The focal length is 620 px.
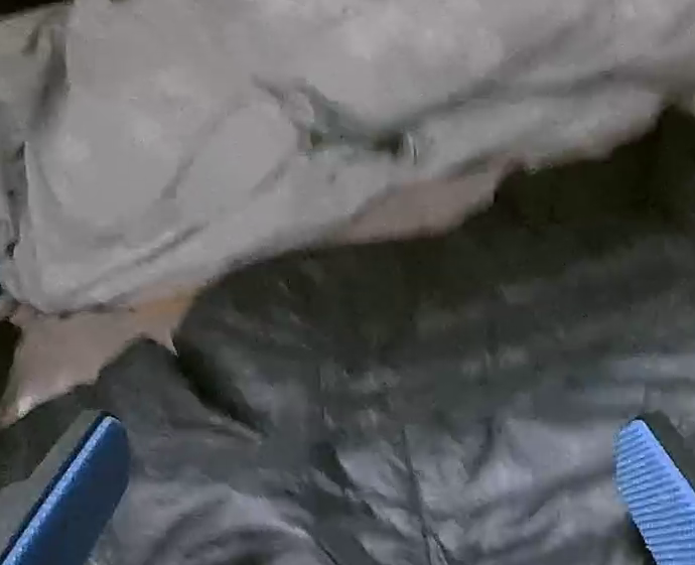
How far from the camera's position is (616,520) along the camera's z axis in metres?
0.16

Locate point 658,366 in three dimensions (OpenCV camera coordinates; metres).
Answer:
(0.119, 0.034, 0.216)

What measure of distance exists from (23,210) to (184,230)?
0.763 feet

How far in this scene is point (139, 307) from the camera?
473 mm

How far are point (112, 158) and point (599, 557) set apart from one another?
1.722 feet

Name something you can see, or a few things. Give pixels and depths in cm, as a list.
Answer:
- rumpled pale grey-blue duvet (371, 52): 49.0 cm
- dark quilted puffer jacket (572, 426): 20.6 cm

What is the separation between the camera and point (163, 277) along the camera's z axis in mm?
466

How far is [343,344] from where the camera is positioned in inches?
11.00

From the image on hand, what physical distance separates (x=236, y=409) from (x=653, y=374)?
17.1 cm

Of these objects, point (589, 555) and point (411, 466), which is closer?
point (589, 555)

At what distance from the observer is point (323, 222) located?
0.47 m

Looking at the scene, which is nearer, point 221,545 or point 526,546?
point 526,546

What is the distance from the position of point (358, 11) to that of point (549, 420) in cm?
42.4

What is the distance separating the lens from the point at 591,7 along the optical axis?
1.455 ft

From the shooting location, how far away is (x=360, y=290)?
1.033 ft

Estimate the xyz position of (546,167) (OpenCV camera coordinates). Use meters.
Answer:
(0.134, -0.076, 0.394)

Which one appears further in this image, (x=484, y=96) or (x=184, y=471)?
(x=484, y=96)

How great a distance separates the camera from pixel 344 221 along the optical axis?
18.75 inches
